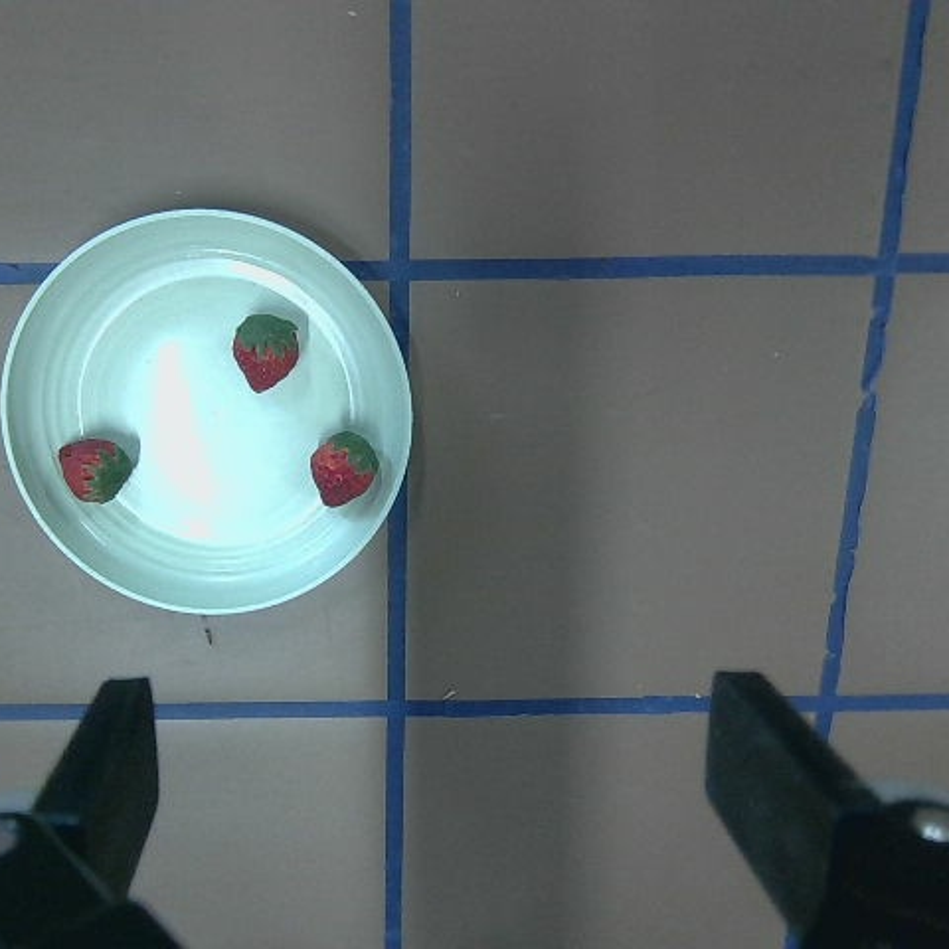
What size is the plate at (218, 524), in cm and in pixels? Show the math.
Physical size ≈ 19.8 cm
Edges: (0, 412), (410, 412)
Apparent size = 410 - 0 = 410 px
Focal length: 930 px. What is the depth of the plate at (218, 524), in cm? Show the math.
Distance = focal length · physical size / apparent size = 930 · 19.8 / 410 = 44.9 cm
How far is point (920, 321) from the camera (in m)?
0.463
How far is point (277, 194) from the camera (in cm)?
44.7
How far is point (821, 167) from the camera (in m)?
0.444
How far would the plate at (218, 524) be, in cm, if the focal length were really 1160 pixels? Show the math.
Distance = focal length · physical size / apparent size = 1160 · 19.8 / 410 = 56.0 cm
